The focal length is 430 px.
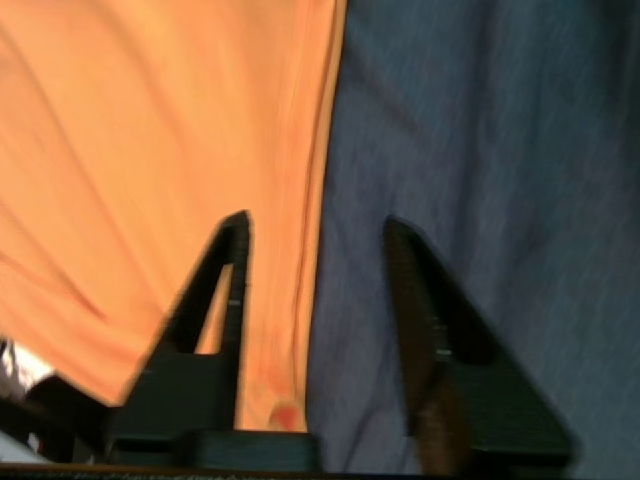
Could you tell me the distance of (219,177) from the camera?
0.603 feet

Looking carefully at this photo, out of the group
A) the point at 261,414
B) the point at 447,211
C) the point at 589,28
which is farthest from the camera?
the point at 261,414

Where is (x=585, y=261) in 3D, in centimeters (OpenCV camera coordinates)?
(8.8, 0.7, 15.1)

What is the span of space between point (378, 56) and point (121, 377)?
0.721ft

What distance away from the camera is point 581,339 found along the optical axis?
159 millimetres

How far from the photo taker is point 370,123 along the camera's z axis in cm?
15.7

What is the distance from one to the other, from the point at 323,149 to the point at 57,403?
0.539m

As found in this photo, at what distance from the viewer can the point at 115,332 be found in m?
0.235

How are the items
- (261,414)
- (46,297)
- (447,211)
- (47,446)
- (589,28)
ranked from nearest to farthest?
(589,28)
(447,211)
(261,414)
(46,297)
(47,446)

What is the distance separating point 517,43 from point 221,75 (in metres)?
0.107

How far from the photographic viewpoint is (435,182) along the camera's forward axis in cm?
15.9

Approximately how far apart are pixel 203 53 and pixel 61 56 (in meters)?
0.090

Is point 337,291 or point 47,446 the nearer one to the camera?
point 337,291

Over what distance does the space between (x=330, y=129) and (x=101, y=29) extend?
0.415ft

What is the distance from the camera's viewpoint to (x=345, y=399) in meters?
0.192

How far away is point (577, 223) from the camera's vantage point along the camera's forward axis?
0.485ft

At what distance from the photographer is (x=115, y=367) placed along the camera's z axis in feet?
0.802

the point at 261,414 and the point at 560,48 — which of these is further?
the point at 261,414

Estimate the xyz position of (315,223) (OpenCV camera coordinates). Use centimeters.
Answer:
(-0.2, -0.6, 16.5)

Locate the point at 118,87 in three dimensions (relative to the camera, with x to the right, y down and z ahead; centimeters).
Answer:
(-9.5, -7.3, 19.6)

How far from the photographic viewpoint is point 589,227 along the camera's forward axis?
0.484ft

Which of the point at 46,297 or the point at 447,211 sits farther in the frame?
the point at 46,297

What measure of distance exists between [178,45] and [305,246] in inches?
4.02
